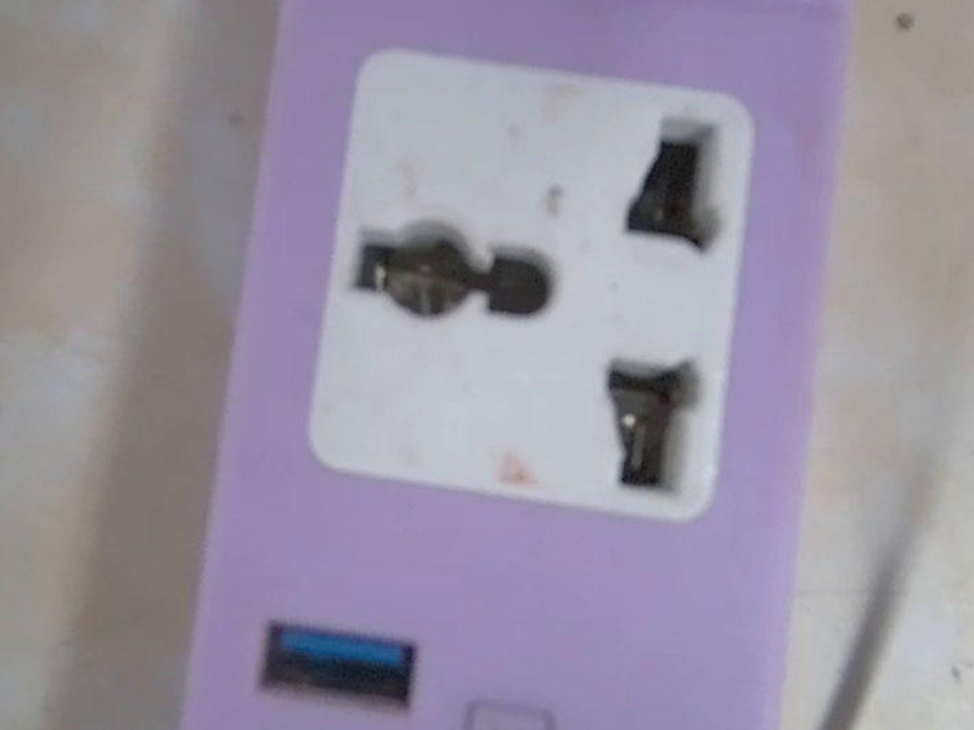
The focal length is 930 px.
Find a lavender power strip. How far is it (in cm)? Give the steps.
Pixel: (488, 652)
Endpoints: (238, 334), (810, 396)
Apparent span = sqrt((810 - 238)**2 + (396 - 334)**2) = 575 px
Physical span ~ 4.4 cm
Distance from the camera = focal length * physical span / apparent span = 930 * 4.4 / 575 = 7.1 cm
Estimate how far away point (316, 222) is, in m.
0.07
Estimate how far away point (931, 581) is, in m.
0.10
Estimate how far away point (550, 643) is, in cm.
7.0
